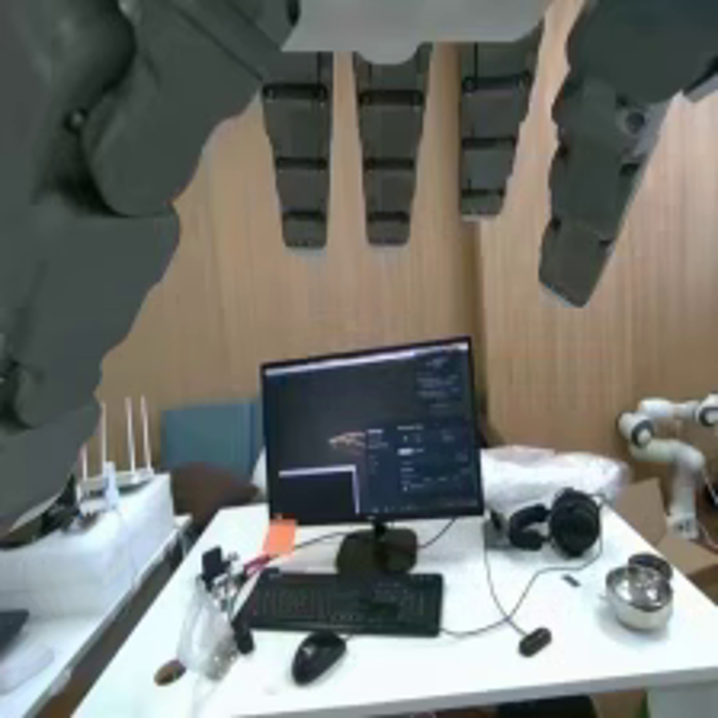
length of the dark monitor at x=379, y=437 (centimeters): 52.4
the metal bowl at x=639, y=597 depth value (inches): 31.4
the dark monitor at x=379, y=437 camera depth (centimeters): 109.1
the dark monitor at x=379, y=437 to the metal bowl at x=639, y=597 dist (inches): 22.8
